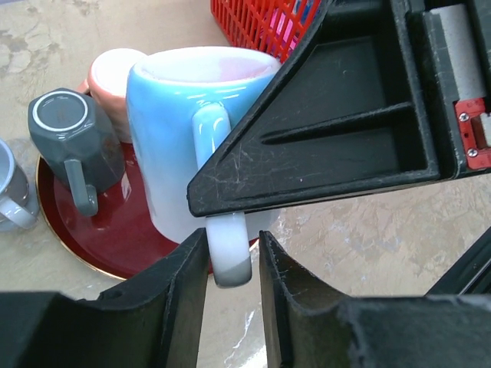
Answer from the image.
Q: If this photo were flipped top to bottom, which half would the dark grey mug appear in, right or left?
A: left
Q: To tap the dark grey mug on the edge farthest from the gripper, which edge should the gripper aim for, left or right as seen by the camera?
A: left
